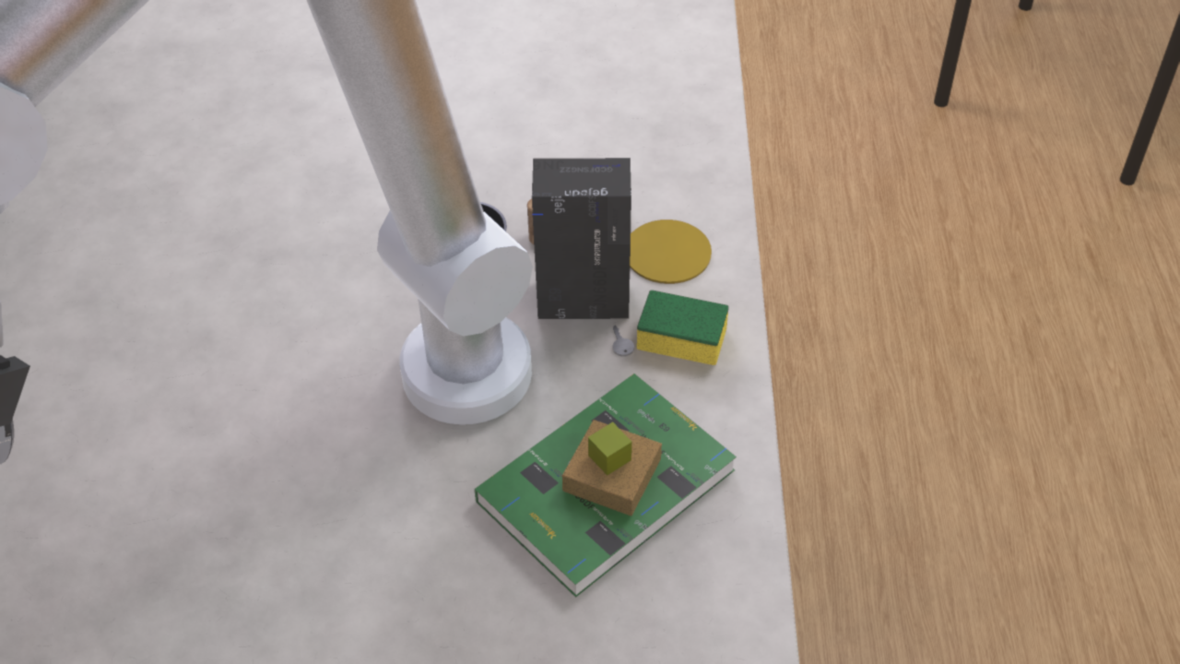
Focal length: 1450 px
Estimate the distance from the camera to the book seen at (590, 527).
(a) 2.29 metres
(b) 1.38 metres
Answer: (b) 1.38 metres
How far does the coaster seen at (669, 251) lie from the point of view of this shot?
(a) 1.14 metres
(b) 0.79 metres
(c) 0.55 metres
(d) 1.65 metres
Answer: (d) 1.65 metres
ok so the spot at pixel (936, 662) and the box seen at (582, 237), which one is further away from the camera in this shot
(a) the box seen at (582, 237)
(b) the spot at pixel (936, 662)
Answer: (b) the spot at pixel (936, 662)
